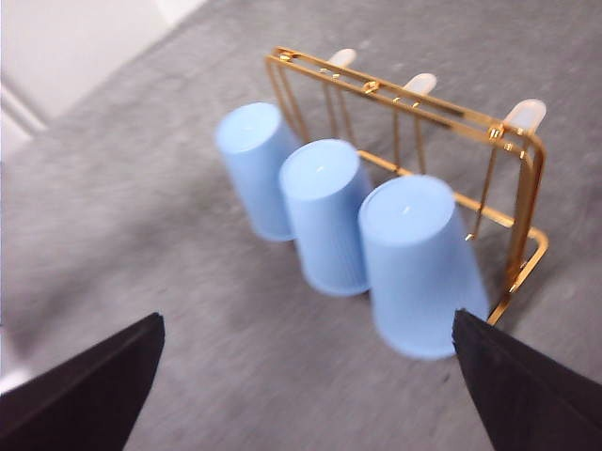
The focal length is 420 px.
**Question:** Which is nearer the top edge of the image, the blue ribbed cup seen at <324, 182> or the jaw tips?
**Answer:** the blue ribbed cup seen at <324, 182>

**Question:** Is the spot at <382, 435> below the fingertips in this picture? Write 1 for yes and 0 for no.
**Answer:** 1

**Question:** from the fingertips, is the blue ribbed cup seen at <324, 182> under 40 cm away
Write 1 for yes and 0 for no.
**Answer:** 1

